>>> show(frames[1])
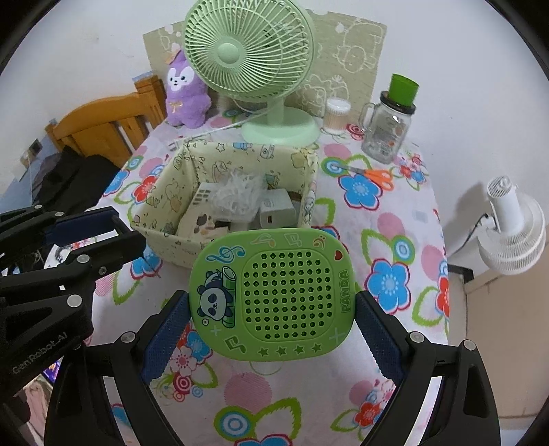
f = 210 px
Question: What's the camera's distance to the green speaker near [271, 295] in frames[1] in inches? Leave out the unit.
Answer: 4.2

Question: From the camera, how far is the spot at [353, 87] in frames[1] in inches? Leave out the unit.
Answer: 14.9

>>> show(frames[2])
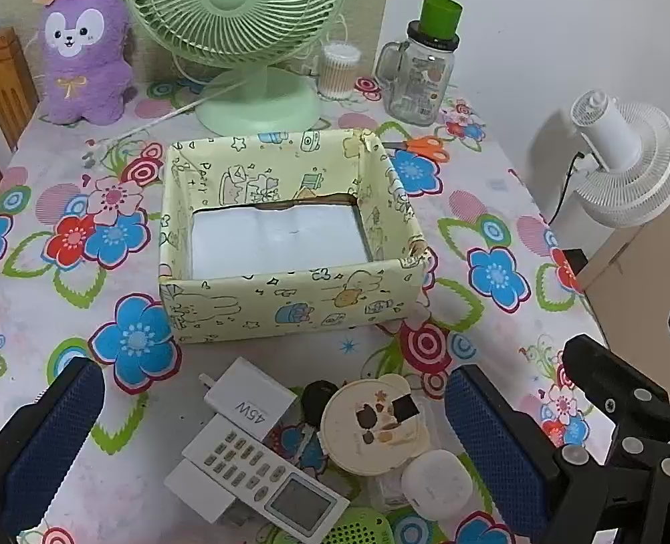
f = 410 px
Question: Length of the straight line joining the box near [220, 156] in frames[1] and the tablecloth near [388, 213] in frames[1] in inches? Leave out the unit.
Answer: 11.2

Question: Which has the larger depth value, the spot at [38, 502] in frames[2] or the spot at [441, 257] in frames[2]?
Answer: spot at [441, 257] in frames[2]

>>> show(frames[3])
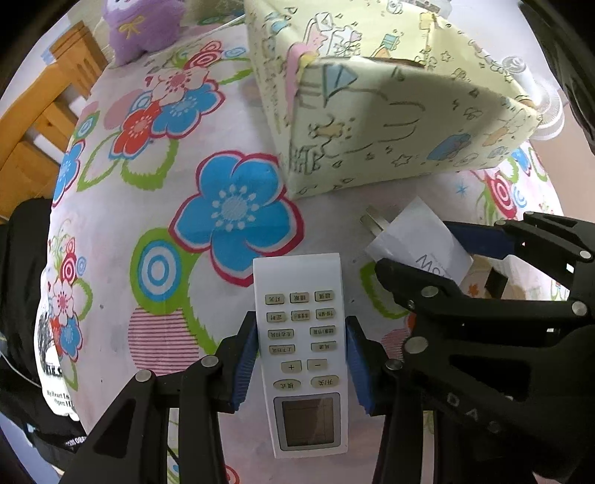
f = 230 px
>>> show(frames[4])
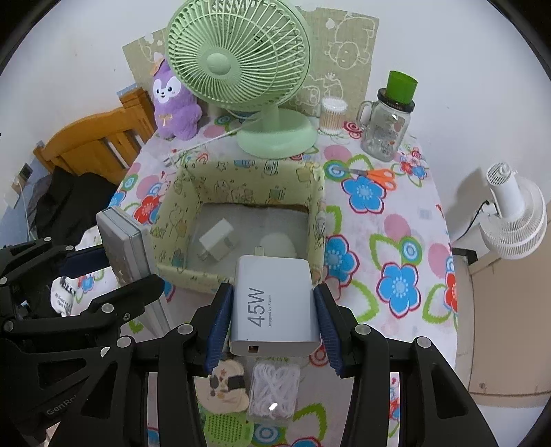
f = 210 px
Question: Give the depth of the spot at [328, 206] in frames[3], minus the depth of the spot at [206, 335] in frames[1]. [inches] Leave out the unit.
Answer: 1.7

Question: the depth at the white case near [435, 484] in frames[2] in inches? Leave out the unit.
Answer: 10.3

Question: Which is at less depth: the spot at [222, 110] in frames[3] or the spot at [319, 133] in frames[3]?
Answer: spot at [319, 133] in frames[3]

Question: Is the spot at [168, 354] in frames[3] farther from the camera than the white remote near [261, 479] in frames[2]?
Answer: No

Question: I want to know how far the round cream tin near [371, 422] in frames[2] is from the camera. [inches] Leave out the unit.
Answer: 11.4

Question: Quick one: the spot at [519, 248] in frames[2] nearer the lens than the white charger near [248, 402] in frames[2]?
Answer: No

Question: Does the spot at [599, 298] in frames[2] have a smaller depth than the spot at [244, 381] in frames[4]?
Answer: No

